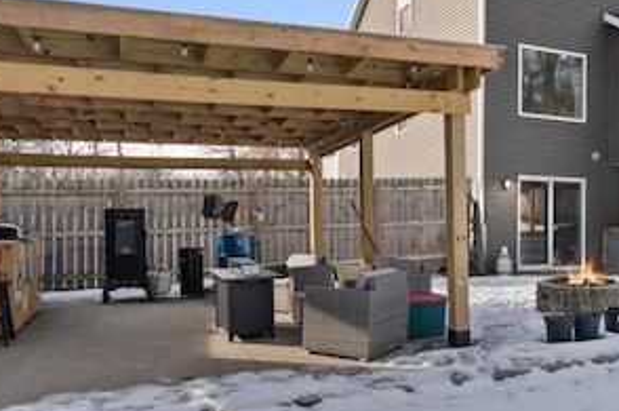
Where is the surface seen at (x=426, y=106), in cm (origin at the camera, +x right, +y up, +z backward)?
(103, 87, -553)

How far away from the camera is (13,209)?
10183 millimetres

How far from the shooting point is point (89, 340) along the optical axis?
21.1 feet

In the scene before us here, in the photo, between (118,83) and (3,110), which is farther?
(3,110)

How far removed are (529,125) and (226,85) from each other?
8500 millimetres

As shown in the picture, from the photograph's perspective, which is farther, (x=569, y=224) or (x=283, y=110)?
(x=569, y=224)

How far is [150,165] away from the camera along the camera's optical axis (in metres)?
9.18

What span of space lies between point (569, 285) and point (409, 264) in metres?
1.68

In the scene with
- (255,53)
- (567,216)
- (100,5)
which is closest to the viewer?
(100,5)

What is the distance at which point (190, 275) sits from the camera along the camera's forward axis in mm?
9398

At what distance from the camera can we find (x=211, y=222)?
35.9ft

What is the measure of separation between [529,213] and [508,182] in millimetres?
858

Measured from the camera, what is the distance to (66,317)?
25.8ft

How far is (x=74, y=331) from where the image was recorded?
22.6ft

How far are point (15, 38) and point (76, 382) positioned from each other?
2571 mm

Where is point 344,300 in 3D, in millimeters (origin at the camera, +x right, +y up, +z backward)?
(306, -772, -5461)

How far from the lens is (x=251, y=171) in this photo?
10713 millimetres

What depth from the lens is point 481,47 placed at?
544 centimetres

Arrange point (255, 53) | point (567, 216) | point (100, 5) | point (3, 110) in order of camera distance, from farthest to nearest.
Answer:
point (567, 216) > point (3, 110) > point (255, 53) > point (100, 5)

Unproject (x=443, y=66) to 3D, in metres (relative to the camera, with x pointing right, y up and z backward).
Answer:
(1.21, 1.25, -5.63)

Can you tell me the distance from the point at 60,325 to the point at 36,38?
11.6 ft

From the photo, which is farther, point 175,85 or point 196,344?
point 196,344

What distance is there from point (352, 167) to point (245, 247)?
8010mm
